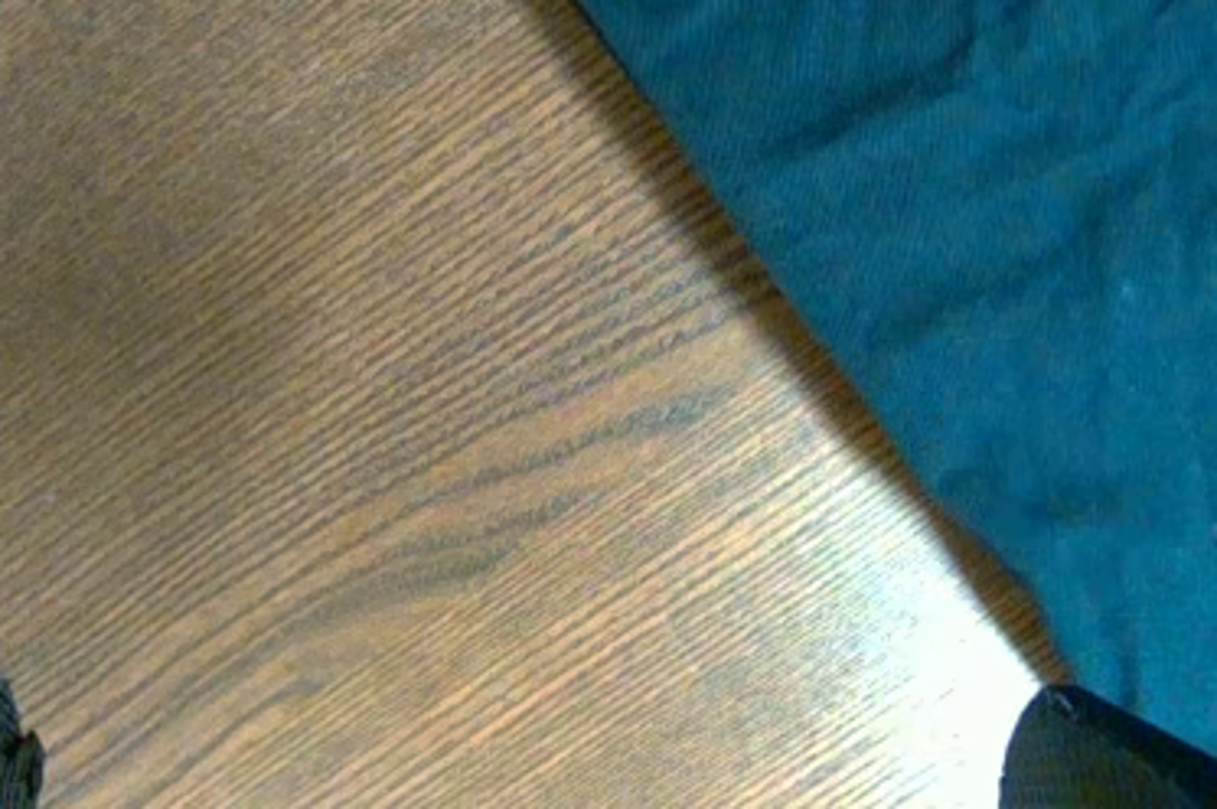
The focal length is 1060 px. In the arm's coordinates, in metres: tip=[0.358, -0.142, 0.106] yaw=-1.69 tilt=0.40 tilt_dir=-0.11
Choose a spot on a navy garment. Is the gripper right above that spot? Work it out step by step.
Navy garment: at (1088, 37)
Where the gripper would land: (521, 505)
Error right in the image ≈ 0.100 m
Error up in the image ≈ 0.087 m
Image right, in the arm's axes = (cos(yaw), sin(yaw)) = (cos(-1.69), sin(-1.69)) = (-0.119, -0.993)
Image up, in the arm's axes = (-sin(yaw), cos(yaw)) = (0.993, -0.119)
Move = error right × image right + error up × image up = 0.100 × (-0.119, -0.993) + 0.087 × (0.993, -0.119) = (0.074, -0.110) m
Goal = tip + move = (0.358, -0.142) + (0.074, -0.110) = (0.432, -0.252) m
Distance to move = √(0.074² + (-0.110)²) = 0.133 m
Lined up (within 0.02 m)? 0.133 ≥ 0.02, so no
